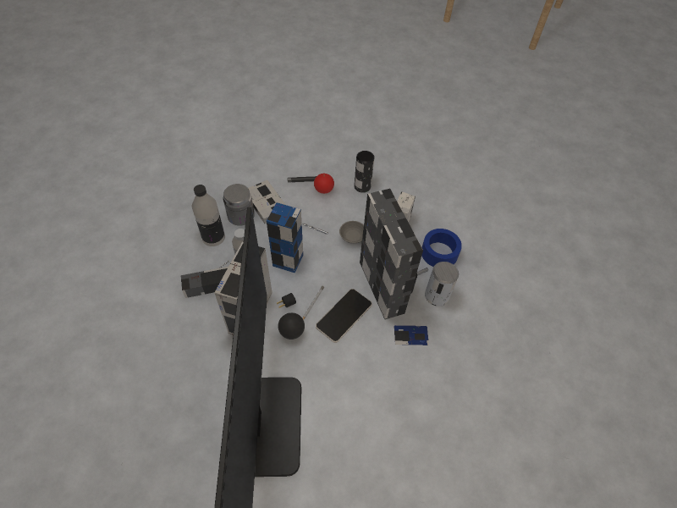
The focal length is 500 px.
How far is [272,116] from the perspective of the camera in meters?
1.74

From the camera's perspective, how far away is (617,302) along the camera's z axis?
134.3 cm

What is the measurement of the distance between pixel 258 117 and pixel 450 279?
3.060ft

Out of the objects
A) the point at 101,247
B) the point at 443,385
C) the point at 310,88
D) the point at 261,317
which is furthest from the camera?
the point at 310,88

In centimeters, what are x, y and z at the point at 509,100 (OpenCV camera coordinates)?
(63.4, -56.9, 183.3)

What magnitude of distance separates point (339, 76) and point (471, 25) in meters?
0.68

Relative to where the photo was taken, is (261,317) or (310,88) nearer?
(261,317)

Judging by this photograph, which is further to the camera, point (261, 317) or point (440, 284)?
point (440, 284)

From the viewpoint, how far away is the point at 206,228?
134.3 centimetres

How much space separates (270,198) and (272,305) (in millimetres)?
354

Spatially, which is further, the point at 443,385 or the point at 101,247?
the point at 101,247

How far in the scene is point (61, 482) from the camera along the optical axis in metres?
1.05

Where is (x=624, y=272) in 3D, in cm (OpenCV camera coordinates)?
(80.8, 5.2, 140.2)

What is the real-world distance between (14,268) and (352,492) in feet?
3.50

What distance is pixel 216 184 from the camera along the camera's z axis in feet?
5.08

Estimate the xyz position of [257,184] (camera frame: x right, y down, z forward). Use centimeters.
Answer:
(-24.8, -21.2, 151.9)

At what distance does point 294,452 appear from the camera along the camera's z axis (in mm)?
1086

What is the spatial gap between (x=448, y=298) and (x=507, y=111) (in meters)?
0.86

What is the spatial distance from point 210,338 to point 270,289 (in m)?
0.19

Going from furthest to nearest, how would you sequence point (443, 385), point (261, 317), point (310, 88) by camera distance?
1. point (310, 88)
2. point (443, 385)
3. point (261, 317)

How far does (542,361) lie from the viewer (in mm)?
1239

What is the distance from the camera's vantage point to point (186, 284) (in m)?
1.29

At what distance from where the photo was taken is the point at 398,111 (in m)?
1.78
